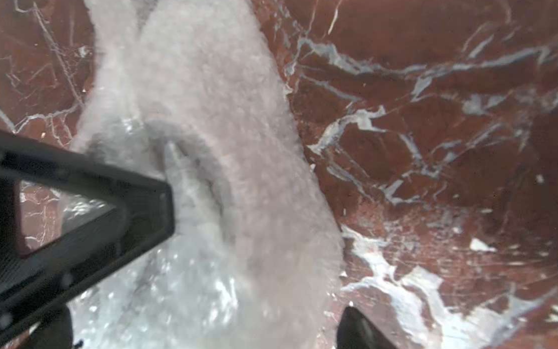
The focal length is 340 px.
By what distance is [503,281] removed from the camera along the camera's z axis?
0.180 m

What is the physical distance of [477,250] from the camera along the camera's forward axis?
0.599 ft

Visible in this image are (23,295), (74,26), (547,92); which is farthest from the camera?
(74,26)

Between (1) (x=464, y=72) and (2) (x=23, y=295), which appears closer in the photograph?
(2) (x=23, y=295)

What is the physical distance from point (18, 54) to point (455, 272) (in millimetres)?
371

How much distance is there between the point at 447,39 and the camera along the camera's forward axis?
18.4 centimetres

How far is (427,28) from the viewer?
7.34 inches

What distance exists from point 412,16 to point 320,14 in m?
0.047

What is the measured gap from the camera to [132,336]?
11.7 centimetres

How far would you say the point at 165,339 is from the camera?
113 mm

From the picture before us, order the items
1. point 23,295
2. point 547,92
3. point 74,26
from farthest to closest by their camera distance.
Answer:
point 74,26, point 547,92, point 23,295

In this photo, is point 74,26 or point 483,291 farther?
point 74,26

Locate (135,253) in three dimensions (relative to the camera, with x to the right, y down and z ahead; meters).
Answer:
(-0.041, 0.021, 0.092)

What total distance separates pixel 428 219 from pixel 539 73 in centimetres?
7.7

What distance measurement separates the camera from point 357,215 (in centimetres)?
19.5

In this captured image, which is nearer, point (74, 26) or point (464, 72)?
point (464, 72)

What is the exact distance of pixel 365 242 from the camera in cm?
19.4

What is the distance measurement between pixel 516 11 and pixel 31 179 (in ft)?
0.692

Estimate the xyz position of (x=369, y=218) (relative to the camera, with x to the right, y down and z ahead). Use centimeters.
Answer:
(4.3, 2.0, 19.4)

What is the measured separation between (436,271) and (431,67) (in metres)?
0.092

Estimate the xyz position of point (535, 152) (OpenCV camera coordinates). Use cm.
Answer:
(10.8, -1.1, 17.7)

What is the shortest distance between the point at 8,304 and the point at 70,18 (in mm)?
266

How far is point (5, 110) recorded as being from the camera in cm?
27.5
